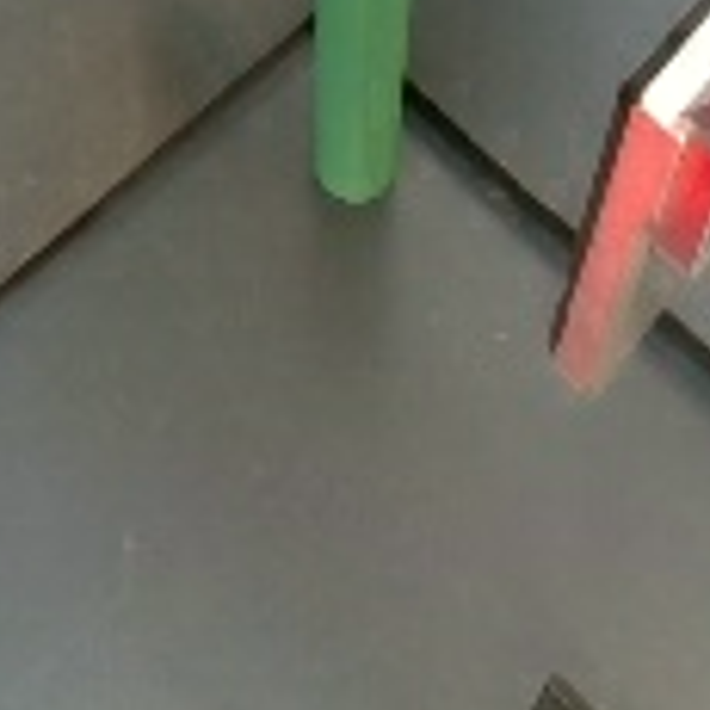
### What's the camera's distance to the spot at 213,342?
33.9cm.

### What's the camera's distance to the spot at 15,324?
33.6cm.

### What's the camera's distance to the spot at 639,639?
30.1cm.

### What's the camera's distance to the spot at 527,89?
36.1cm.

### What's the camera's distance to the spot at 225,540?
30.7cm.

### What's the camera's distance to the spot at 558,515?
31.7cm.

